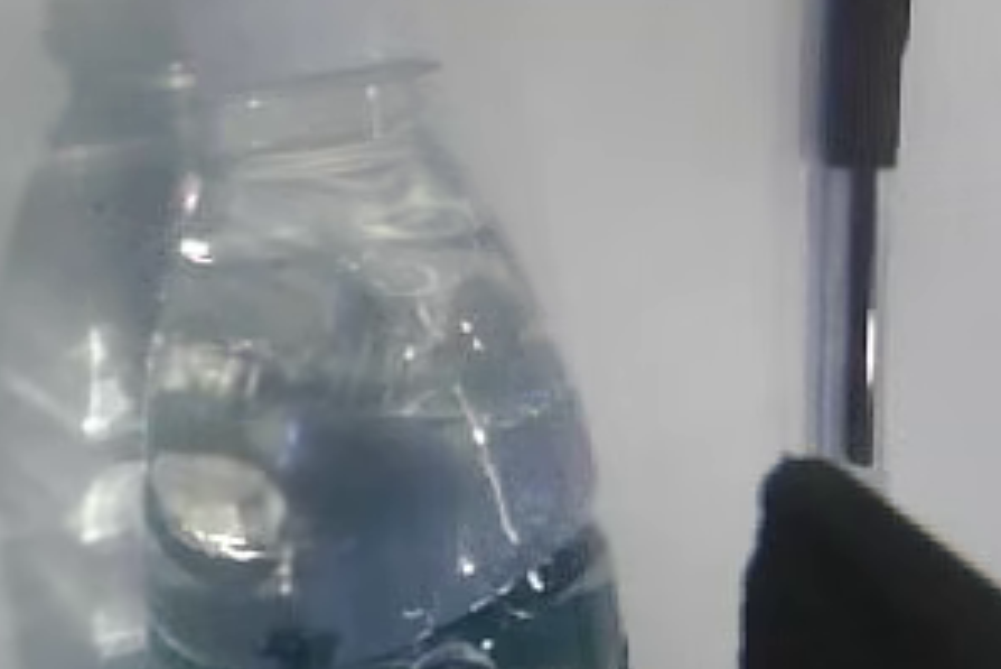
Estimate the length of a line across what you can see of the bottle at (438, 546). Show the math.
Real size ≈ 5.6 cm
Opposite edges: (154, 584), (594, 526)
Apparent size = √((594 - 154)² + (584 - 526)²) = 444 px
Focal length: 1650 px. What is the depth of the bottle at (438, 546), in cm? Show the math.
Distance from the camera = focal length · real size / apparent size = 1650 · 5.6 / 444 = 20.8 cm
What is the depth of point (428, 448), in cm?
22.3
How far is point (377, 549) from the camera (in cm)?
20.2
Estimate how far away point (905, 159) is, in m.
0.26
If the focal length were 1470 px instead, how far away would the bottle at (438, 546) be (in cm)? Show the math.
Distance from the camera = focal length · real size / apparent size = 1470 · 5.6 / 444 = 18.5 cm
